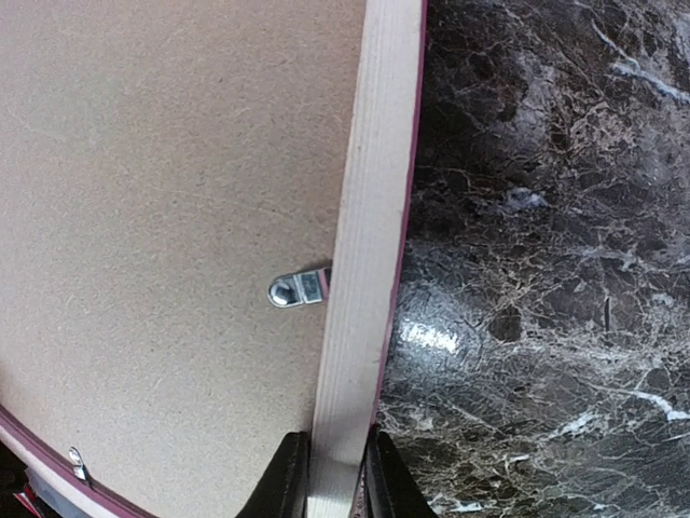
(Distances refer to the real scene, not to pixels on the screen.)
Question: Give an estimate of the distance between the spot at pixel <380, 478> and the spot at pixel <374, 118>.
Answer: Approx. 8.2 cm.

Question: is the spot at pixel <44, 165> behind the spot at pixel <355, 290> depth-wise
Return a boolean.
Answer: True

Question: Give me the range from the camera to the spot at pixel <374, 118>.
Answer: Approx. 8.2 cm.

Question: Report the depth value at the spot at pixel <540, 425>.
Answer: Approx. 15.8 cm.

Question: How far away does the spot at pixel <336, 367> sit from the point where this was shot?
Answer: Approx. 8.7 cm.

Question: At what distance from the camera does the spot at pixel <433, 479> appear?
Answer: Approx. 18.7 cm.

